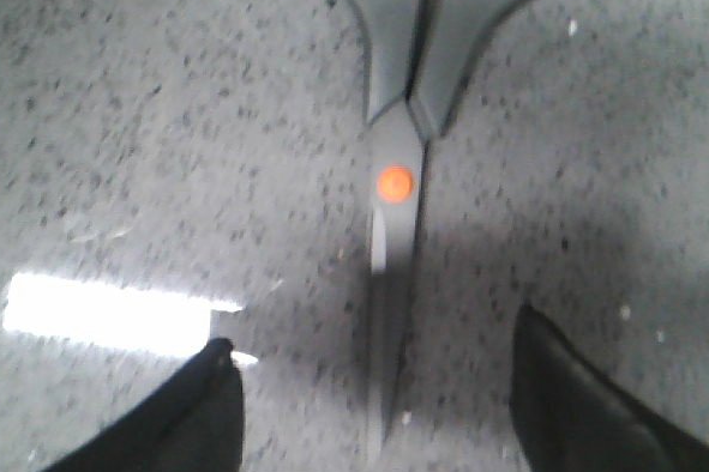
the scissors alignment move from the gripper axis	right: 1.3 cm and up: 6.5 cm
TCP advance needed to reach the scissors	8.5 cm
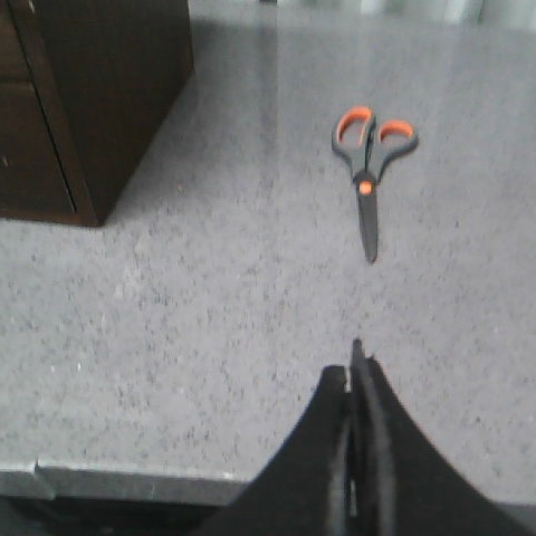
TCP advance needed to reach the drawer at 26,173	25.3 cm
